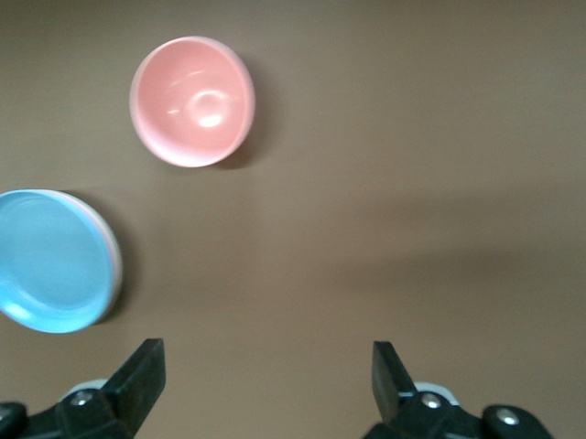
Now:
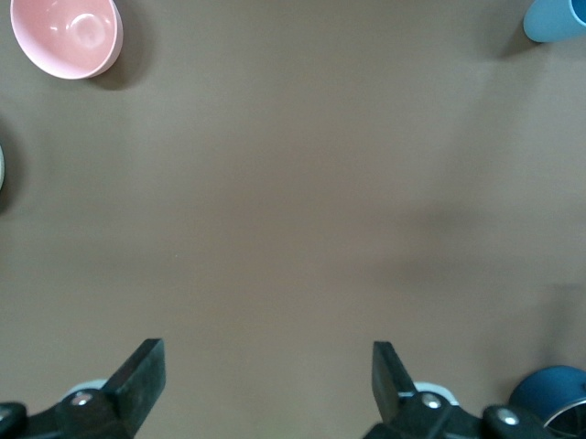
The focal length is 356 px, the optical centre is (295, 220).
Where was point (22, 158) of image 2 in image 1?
[140, 254]
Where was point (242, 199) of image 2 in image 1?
[396, 280]
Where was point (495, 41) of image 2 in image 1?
out of view
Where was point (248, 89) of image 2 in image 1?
[398, 150]
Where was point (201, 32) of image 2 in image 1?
[337, 91]
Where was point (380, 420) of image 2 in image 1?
on the gripper
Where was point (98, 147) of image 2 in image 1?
[222, 234]
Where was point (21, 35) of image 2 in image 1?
[144, 126]
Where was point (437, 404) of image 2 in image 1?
on the gripper
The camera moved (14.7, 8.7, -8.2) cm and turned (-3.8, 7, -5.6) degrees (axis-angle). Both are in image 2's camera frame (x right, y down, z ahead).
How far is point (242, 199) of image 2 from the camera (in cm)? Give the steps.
In image 1: (396, 280)
Lens distortion: small
With the camera's turn undone = (396, 280) rotated by (3.8, -7, 5.6) degrees = (345, 262)
Parallax in x = 345 - 242 = 103 px
Pixels from centre = 345 - 295 = 50 px
Depth = (focal length · move right - pixels from centre · move ahead) / parallax = (356 · 14.7 - 50 · (-8.2)) / 103 = (5233.2 - (-410)) / 103 = 5643.2 / 103 = 54.8 cm
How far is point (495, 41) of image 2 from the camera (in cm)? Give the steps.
In image 1: out of view, so can't triangulate
Estimated depth ≈ 48.4 cm
